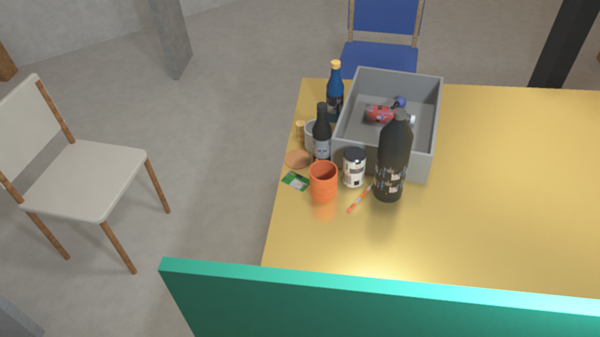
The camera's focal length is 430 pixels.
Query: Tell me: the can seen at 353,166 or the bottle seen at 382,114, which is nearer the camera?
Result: The can.
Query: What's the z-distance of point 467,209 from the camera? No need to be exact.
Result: Around 4 ft.
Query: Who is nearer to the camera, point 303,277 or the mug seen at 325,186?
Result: Point 303,277.
